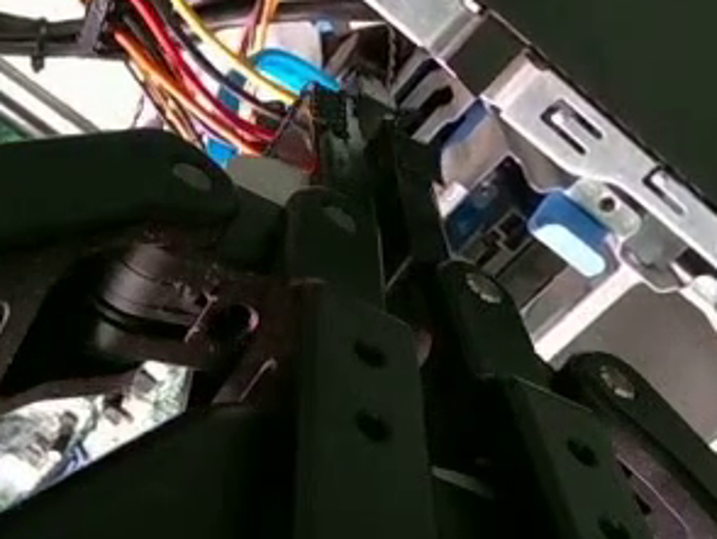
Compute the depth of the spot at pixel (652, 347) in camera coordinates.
The depth is 29.1 centimeters.
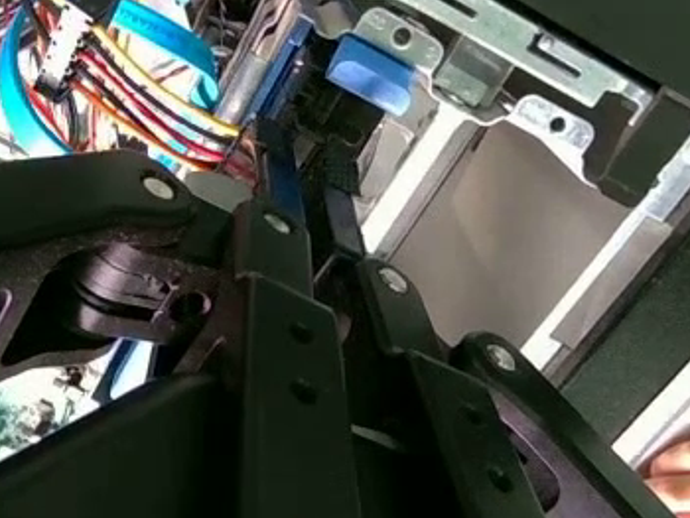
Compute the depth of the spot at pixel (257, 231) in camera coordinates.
The depth is 11.5 centimeters.
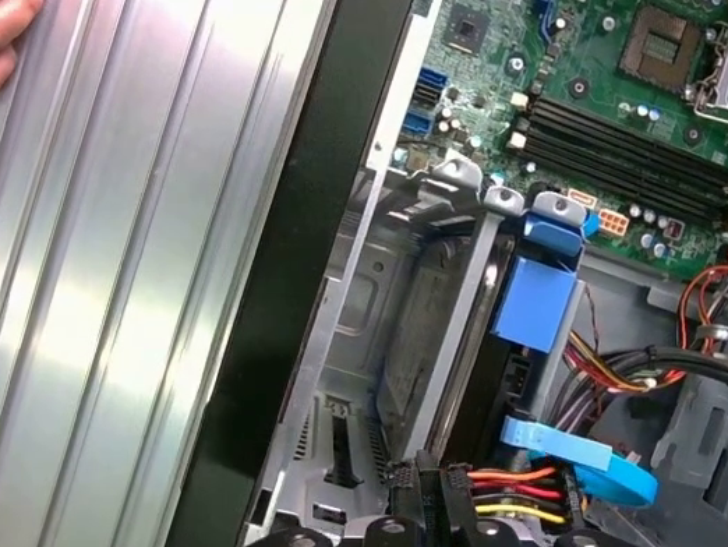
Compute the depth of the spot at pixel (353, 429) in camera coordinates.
The depth is 28.0 centimeters.
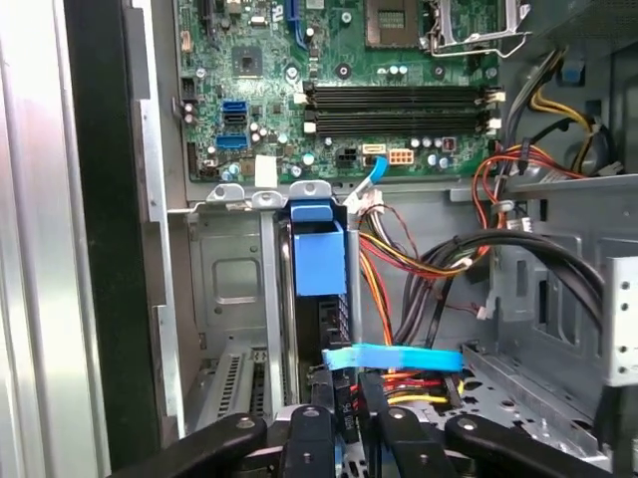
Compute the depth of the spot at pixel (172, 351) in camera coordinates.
The depth is 15.5 centimeters.
